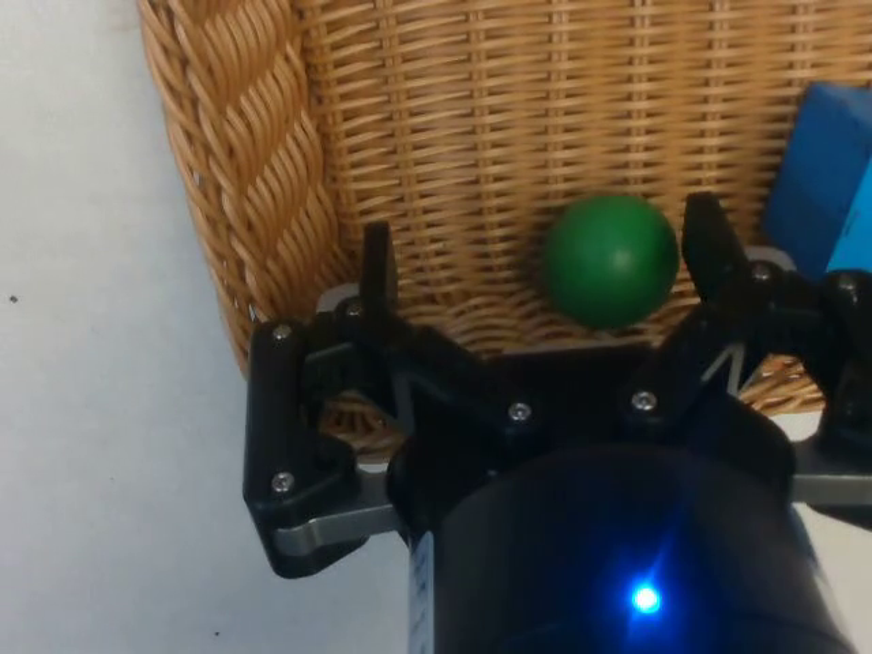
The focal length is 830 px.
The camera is 27.6 centimeters above the table.
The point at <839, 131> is 4.3 centimeters above the table.
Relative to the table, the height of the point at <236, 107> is 4.8 centimeters.
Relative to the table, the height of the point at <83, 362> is 0.0 centimeters.
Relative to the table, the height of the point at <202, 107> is 6.3 centimeters.
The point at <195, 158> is 6.4 centimeters above the table.
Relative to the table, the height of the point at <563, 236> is 3.7 centimeters.
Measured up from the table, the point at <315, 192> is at 1.9 centimeters.
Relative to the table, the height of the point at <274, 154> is 3.5 centimeters.
